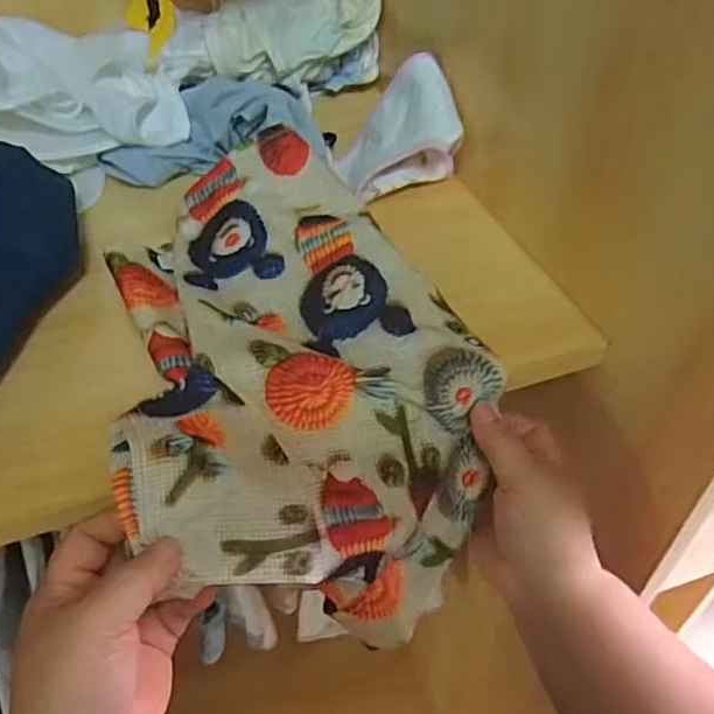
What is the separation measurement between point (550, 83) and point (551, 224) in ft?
0.284

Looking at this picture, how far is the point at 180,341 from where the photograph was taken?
0.419 metres

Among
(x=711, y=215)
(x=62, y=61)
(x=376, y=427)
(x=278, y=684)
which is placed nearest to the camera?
(x=711, y=215)

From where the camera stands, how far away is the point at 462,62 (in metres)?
0.529

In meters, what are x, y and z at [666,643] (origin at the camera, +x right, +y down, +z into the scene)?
(0.158, 0.147, 0.352)

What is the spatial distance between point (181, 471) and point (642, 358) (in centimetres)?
26.9

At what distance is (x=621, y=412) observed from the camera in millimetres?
441

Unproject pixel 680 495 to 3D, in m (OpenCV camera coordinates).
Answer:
(0.188, 0.081, 0.406)

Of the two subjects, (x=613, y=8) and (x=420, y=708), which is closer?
(x=613, y=8)

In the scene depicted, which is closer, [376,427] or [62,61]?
[376,427]

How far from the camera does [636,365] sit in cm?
41.4

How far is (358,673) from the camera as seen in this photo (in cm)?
128.7

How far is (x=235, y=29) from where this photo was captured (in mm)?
631

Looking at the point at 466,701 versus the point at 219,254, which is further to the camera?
the point at 466,701

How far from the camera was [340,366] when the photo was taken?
1.285 feet

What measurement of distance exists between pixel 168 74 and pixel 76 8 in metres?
0.174

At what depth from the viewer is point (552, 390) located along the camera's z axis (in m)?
0.481

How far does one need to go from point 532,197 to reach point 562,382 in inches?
5.03

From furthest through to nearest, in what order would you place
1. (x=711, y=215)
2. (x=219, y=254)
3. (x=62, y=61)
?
(x=62, y=61), (x=219, y=254), (x=711, y=215)

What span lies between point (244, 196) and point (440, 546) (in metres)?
0.280

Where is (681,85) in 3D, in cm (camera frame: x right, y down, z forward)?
(15.0, -12.5, 33.2)

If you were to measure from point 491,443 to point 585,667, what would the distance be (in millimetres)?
125

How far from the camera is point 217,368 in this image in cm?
38.2
